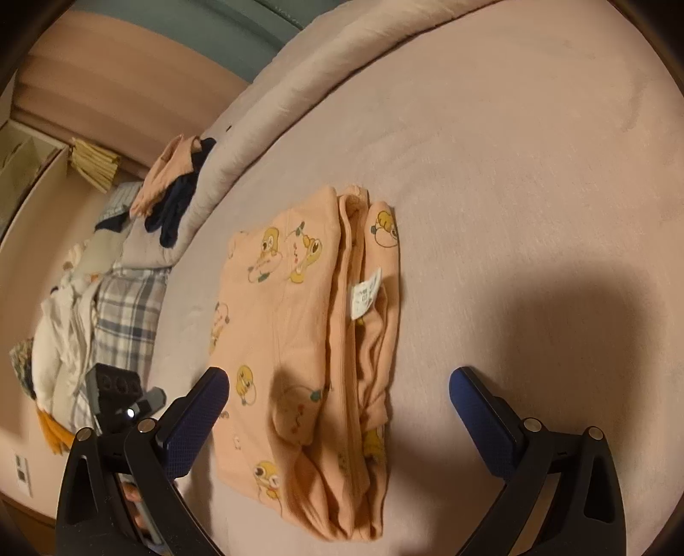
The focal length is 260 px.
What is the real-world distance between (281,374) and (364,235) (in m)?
0.092

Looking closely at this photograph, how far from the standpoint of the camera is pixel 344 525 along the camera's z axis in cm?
9.9

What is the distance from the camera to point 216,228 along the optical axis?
474 mm

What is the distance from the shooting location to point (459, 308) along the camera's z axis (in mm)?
121

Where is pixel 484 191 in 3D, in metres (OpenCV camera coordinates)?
(0.078, -0.061, 0.126)

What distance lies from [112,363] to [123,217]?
60.9 centimetres

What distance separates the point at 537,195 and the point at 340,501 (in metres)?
0.179

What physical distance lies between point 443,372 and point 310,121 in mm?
380

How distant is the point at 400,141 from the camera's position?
0.607 ft

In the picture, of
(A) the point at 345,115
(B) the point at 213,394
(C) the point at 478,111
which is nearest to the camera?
(B) the point at 213,394

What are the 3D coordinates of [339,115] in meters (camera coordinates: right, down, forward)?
(-0.004, -0.228, 0.277)

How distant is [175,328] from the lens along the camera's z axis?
47.8cm

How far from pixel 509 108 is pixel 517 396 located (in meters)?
0.176

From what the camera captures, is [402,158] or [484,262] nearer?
[484,262]

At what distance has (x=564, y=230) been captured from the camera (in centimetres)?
9.1

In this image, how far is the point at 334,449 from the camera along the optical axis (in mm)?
114

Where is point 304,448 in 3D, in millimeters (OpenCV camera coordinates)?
(-20, 74, 123)

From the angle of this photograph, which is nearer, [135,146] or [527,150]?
[527,150]

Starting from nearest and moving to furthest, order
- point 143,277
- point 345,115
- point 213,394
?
point 213,394 < point 345,115 < point 143,277

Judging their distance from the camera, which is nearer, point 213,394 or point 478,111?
point 213,394

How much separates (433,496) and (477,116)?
0.229m

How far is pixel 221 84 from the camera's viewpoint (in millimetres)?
729

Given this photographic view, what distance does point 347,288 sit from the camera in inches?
5.45
